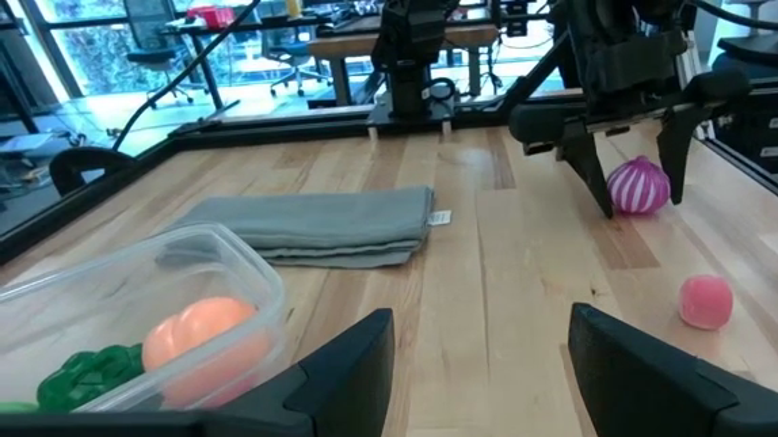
What is the separation between the fingertips and the pepper at (95,372)? Write numbers in words.
=> twenty centimetres
What is the separation between the fingertips and the grey cloth at (317,230)? Write numbers in words.
=> thirty-one centimetres
What is the separation between the fingertips and the orange ball at (214,314)? Write numbers in words.
=> fifteen centimetres
